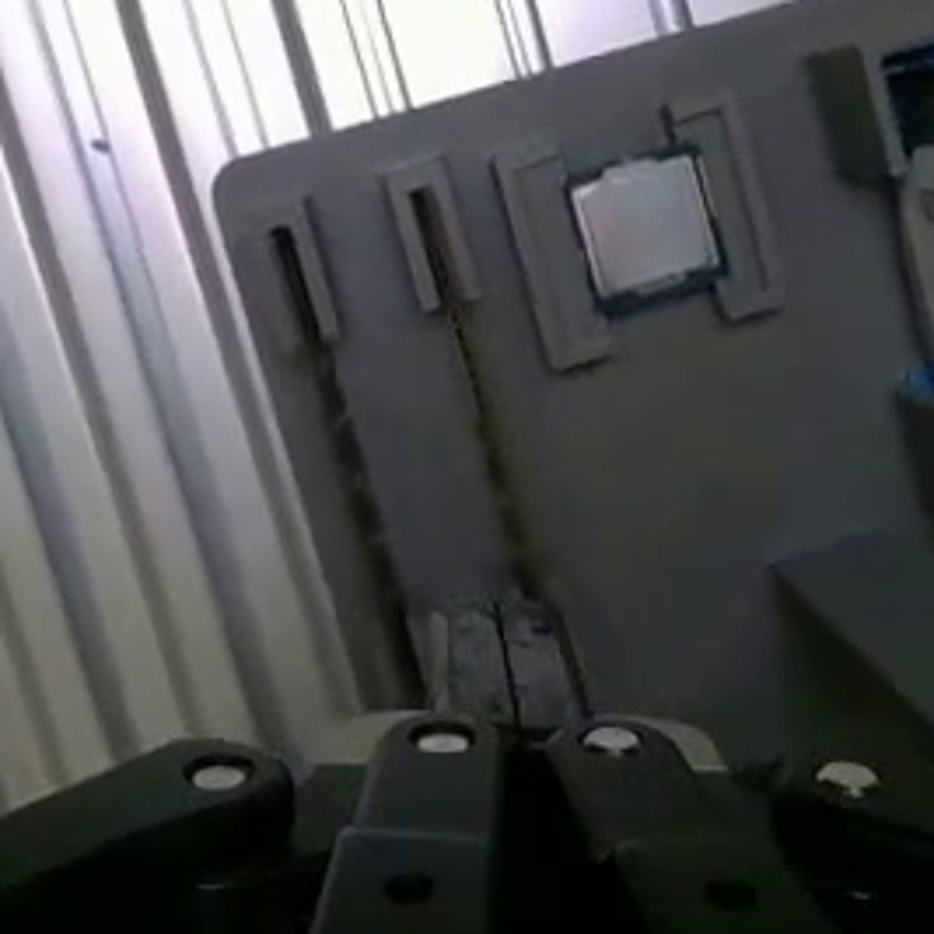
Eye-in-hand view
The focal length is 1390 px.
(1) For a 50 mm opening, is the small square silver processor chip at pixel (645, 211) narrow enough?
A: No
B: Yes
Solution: B: Yes
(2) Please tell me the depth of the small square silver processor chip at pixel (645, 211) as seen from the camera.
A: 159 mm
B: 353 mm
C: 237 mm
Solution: B: 353 mm
